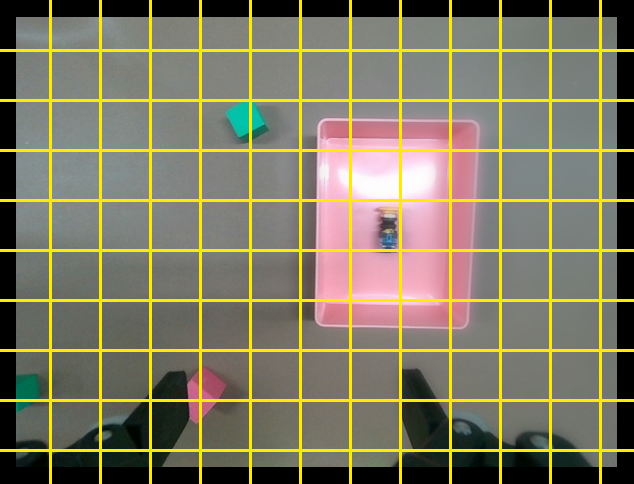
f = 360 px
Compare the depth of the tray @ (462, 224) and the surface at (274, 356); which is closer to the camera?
the tray @ (462, 224)

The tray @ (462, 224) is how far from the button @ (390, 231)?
12 cm

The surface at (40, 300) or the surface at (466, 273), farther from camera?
the surface at (40, 300)

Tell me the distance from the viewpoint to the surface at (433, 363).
68 cm

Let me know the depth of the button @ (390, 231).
62 cm

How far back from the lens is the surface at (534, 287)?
66 cm

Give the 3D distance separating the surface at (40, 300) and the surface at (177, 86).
49 cm

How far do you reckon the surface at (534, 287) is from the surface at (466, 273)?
18 cm

